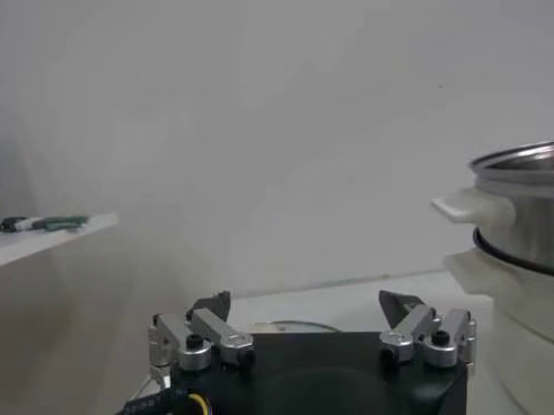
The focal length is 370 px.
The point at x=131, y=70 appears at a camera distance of 0.682 m.
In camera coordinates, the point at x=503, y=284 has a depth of 0.279 m.
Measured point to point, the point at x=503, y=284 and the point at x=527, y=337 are 0.048 m apart.
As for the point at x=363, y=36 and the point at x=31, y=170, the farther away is the point at x=31, y=170.
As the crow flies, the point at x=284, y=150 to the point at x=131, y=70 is 0.317 m.
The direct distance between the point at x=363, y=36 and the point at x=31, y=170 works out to 0.679 m.
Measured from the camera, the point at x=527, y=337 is 0.282 m away.
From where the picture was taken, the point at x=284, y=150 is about 0.666 m away.
